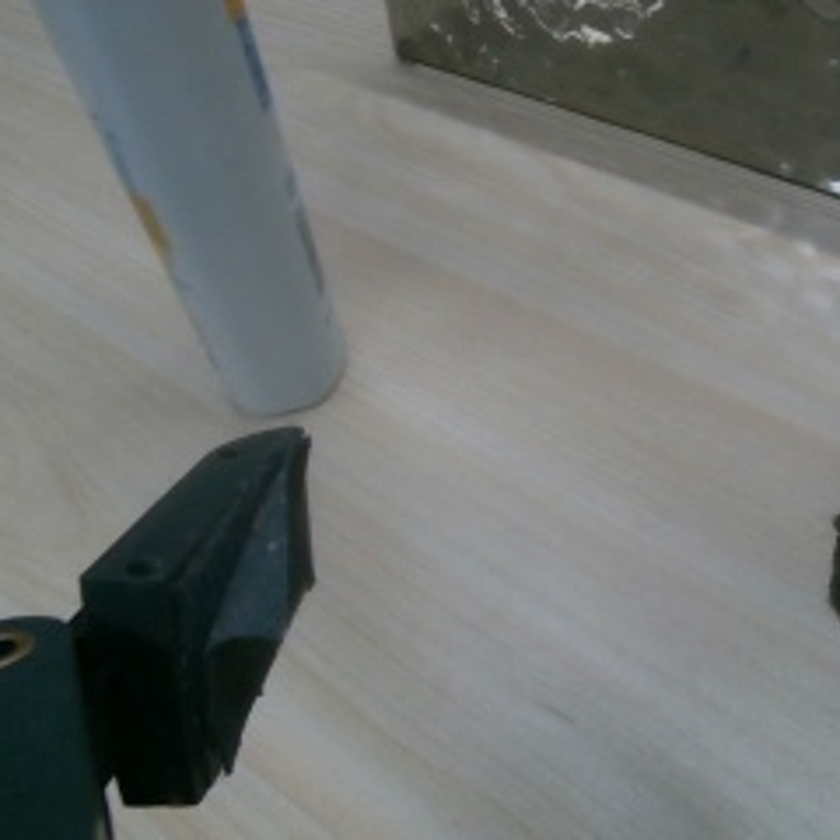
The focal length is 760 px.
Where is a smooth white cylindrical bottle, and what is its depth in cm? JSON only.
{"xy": [162, 61], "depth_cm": 13.5}
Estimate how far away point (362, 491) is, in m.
0.190
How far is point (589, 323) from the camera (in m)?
0.222
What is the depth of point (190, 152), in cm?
14.8
